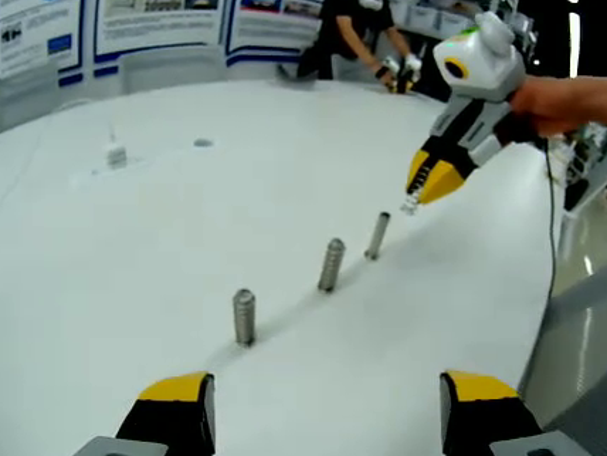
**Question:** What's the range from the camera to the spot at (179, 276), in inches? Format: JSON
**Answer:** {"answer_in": 10.8}

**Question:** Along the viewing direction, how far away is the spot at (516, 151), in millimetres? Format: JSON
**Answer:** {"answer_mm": 1031}

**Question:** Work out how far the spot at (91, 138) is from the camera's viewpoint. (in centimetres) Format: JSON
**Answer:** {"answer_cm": 51.5}

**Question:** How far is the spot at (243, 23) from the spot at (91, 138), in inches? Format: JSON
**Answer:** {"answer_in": 78.2}

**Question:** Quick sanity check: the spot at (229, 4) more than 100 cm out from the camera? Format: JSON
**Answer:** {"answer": true}

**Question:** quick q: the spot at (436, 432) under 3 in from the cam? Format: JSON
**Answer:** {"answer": false}

